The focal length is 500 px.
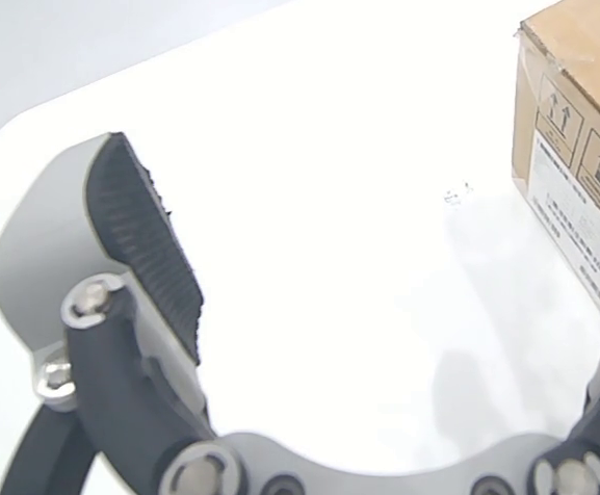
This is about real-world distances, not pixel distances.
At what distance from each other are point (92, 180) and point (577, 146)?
0.717 feet

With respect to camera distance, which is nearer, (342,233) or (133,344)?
(133,344)

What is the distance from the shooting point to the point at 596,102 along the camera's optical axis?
0.631 ft

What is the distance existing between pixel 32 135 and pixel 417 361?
0.443 m

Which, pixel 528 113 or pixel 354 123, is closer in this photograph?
pixel 528 113

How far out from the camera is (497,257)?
347 mm

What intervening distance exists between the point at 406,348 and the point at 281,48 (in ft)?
1.028

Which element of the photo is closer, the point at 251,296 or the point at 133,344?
the point at 133,344

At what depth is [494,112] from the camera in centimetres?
38.6

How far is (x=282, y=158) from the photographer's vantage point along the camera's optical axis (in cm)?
43.6

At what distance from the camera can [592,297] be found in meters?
0.312

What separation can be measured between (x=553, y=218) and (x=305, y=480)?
11.59 inches

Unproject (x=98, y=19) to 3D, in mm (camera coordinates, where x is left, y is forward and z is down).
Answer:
(640, 1567, -711)

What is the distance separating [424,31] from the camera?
439 mm

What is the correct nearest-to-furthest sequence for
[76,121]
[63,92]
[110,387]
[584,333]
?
[110,387] < [584,333] < [76,121] < [63,92]

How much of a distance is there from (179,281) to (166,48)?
1.470m

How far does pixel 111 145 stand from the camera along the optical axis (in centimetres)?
11.1

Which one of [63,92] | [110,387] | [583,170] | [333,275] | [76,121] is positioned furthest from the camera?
[63,92]

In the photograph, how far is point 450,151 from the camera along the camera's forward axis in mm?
388

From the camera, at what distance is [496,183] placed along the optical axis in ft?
1.200

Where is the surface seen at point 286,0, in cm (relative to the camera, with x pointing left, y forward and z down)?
(5.0, 136.4, -70.7)

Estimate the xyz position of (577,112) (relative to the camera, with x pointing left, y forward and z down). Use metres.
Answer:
(-0.129, 0.209, -0.061)

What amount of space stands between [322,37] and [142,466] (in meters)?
0.463
